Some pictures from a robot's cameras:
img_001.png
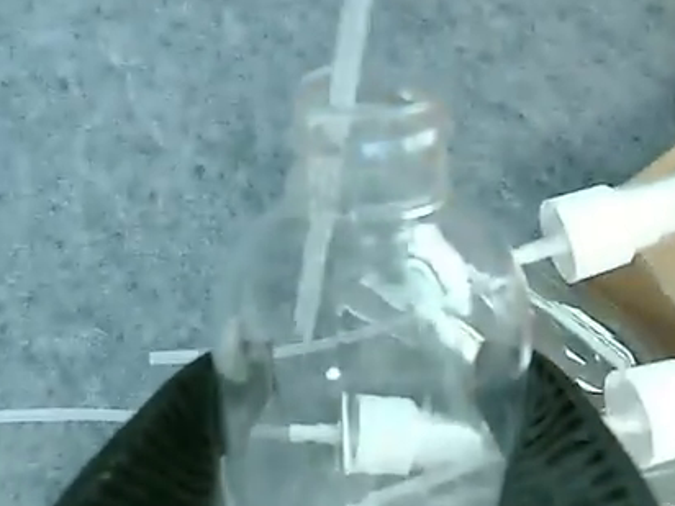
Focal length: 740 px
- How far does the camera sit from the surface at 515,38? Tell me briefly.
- 269 mm, roughly.
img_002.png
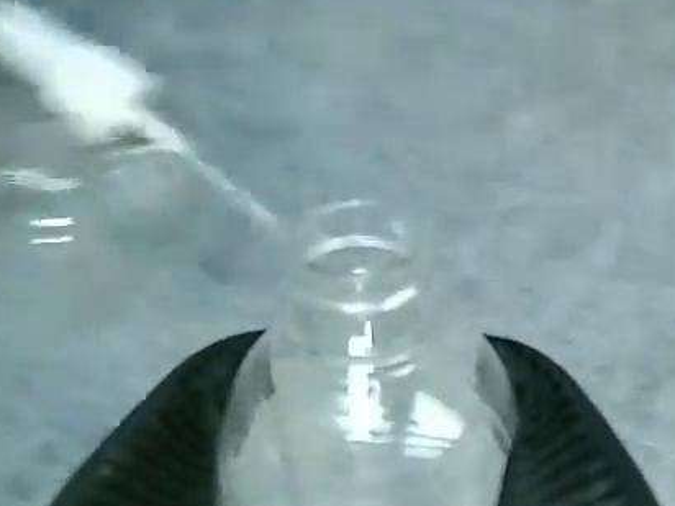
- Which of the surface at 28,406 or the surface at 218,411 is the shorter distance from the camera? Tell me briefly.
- Going with the surface at 218,411.
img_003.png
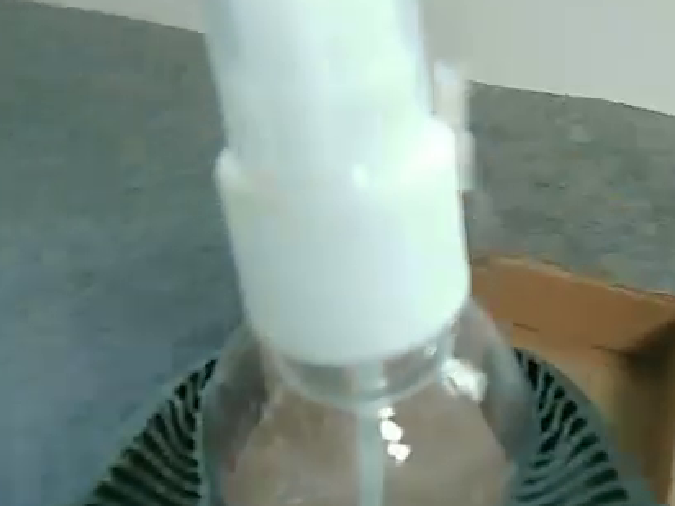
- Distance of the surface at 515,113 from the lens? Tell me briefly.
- Maybe 402 mm.
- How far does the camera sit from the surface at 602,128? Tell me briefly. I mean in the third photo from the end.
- 256 mm.
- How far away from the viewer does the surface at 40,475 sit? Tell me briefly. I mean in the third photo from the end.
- Maybe 208 mm.
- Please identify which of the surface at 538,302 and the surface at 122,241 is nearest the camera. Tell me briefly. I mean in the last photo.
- The nearer one is the surface at 538,302.
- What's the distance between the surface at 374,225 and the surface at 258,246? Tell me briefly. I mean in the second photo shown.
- Roughly 37 mm.
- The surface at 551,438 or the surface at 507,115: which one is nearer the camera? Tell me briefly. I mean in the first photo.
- The nearer one is the surface at 551,438.
